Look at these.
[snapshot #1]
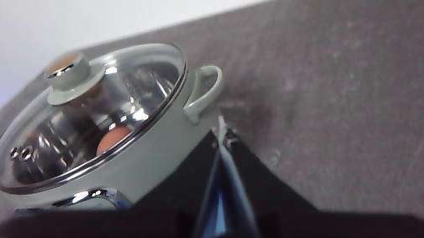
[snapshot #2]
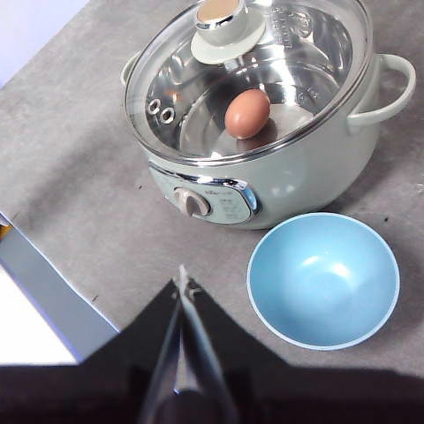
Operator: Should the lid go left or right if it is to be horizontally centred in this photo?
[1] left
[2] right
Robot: 1
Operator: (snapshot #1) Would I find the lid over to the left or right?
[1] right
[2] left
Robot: 2
